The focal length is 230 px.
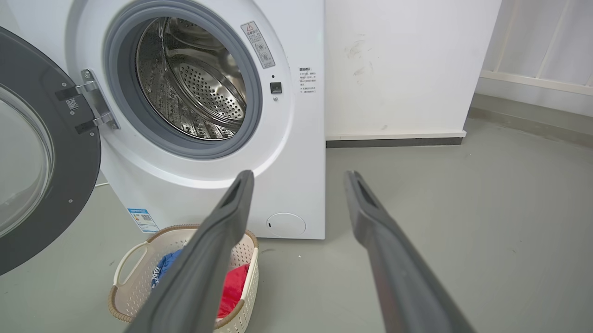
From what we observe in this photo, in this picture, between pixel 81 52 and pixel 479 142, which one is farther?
pixel 479 142

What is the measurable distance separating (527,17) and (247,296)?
179.3 centimetres

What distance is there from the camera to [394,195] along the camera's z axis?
2.809ft

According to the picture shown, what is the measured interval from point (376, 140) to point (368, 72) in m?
0.326

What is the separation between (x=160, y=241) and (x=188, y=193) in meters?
0.143

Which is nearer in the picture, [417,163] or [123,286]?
[123,286]

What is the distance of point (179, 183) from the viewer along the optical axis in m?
0.615

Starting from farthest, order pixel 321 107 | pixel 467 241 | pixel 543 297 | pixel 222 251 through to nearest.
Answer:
1. pixel 467 241
2. pixel 543 297
3. pixel 321 107
4. pixel 222 251

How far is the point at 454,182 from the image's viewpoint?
2.896 ft

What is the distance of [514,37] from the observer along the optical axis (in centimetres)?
118.8

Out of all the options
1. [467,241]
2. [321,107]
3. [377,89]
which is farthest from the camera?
[377,89]

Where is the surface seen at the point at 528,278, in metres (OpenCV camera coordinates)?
(0.608, 0.295, 0.558)

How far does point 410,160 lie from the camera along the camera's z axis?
3.395ft

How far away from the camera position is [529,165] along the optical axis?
3.032 ft

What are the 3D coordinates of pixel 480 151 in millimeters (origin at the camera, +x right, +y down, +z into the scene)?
(871, -64, 1047)

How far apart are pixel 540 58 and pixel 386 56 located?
98.2cm

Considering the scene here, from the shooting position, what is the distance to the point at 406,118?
105.0 centimetres

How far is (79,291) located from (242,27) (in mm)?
843

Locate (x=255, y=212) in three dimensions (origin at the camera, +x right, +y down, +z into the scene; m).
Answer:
(-0.106, 0.136, 0.645)

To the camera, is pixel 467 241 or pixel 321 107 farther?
pixel 467 241

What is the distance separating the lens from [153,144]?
1.891ft

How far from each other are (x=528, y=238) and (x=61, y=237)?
158.1 centimetres

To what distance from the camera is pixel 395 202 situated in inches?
32.55
